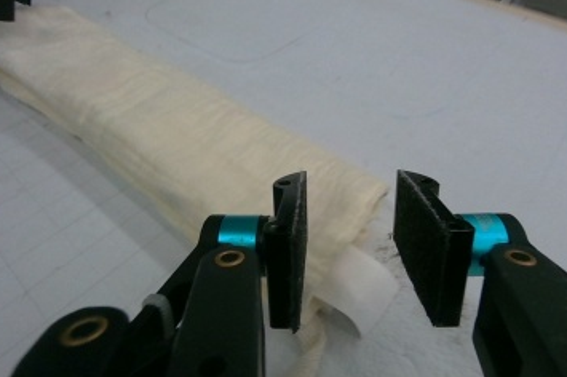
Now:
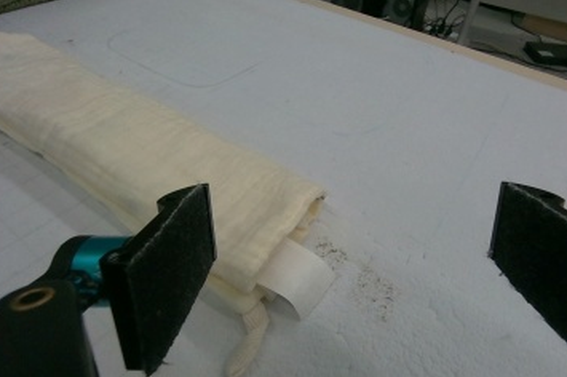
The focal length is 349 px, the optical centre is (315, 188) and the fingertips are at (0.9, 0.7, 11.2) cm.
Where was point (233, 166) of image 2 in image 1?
[284, 157]
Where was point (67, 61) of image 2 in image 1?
[105, 35]
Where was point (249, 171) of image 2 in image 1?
[302, 163]
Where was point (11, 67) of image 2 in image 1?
[49, 43]
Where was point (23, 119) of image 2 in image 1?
[60, 99]
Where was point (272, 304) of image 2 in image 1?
[329, 318]
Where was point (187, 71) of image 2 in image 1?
[228, 44]
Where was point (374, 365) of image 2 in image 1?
out of view
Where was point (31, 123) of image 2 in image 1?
[68, 105]
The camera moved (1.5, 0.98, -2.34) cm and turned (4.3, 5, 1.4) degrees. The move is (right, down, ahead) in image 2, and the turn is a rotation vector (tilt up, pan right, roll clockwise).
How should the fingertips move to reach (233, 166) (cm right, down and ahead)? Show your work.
In image 1: (284, 157)
Lens distortion: small
Corrected for the turn = (284, 157) rotated by (-4.3, -5, -1.4) degrees = (253, 184)
Disparity in x = 253 - 233 = 20 px
Pixels from centre = 253 - 315 = -62 px
Depth = (focal length × move right - pixels from centre × move ahead) / disparity = (349 × 1.5 - (-62) × (-2.34)) / 20 = (523.5 - 145.08) / 20 = 378.42 / 20 = 18.9 cm
Right of the camera = (x - centre x) × depth / focal length = (233 - 315) × 18.9 / 349 = -4.4 cm
Down from the camera = (y - centre y) × depth / focal length = (166 - 188) × 18.9 / 349 = -1.2 cm
From the fingertips = (right, down, depth) - fingertips = (-4.4, -1.2, 18.9) - (0.9, 0.7, 11.2) = (-5.3, -1.9, 7.7) cm
Is that point where the fingertips would close? no
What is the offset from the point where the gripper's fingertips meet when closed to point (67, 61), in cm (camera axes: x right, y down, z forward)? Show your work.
In image 1: (105, 35)
Lens distortion: small
Corrected for the turn = (105, 35) rotated by (-4.3, -5, -1.4) degrees = (65, 63)
Disparity in x = 65 - 67 = -2 px, too small to triangulate
Depth ≈ 25.7 cm
Right of the camera ≈ -18.5 cm
Down from the camera ≈ -9.5 cm
From the fingertips = (right, down, depth) - fingertips = (-18.5, -9.5, 25.7) - (0.9, 0.7, 11.2) = (-19.4, -10.2, 14.5) cm
Is that point where the fingertips would close? no
